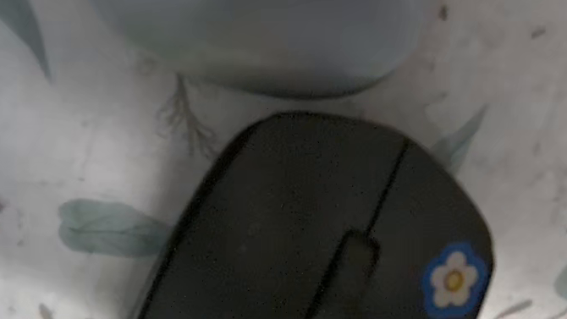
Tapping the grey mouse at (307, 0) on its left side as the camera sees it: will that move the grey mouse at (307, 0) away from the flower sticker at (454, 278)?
no
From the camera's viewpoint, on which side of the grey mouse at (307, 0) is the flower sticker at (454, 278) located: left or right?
right
